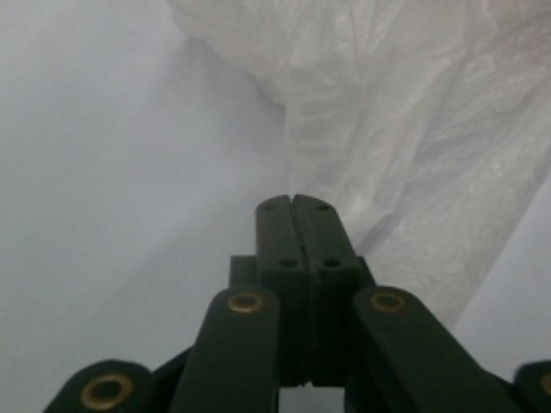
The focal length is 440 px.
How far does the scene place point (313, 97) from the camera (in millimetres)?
148

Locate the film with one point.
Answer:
[427, 115]

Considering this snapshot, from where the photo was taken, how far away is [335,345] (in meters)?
0.08

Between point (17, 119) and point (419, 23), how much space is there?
15.1 cm

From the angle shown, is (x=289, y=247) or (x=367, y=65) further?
(x=367, y=65)

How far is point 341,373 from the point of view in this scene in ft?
0.26

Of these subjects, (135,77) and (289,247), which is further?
(135,77)

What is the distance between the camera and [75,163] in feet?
0.44

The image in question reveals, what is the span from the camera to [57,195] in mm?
128

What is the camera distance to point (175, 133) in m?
0.14

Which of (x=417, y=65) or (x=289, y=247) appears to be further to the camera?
(x=417, y=65)

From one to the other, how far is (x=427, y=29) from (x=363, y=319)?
0.467 feet

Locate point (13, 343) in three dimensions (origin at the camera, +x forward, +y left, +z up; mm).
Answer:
(110, 69, -36)

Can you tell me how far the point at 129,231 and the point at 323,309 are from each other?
7.1cm

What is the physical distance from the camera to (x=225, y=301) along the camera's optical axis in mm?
72

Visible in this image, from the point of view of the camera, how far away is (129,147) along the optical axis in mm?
138

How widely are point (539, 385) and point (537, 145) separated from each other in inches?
4.70

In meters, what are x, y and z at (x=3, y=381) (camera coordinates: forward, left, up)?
(0.106, 0.069, -0.045)
